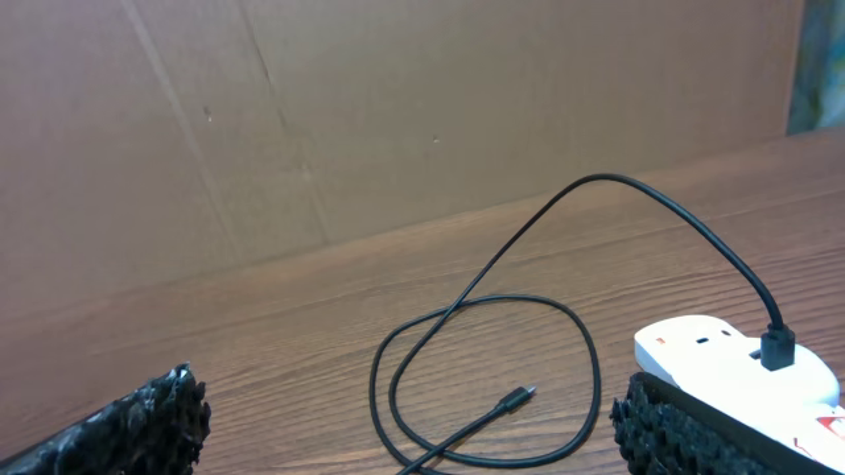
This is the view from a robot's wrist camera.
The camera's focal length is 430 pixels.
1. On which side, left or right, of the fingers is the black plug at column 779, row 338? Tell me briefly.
It's right for the black plug at column 779, row 338.
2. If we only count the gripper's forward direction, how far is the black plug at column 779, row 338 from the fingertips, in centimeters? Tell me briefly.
I'd say 9.7 centimeters.
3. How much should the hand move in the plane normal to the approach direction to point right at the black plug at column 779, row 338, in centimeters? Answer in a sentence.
It's 17.5 centimeters right and 6.0 centimeters down in the gripper's frame.
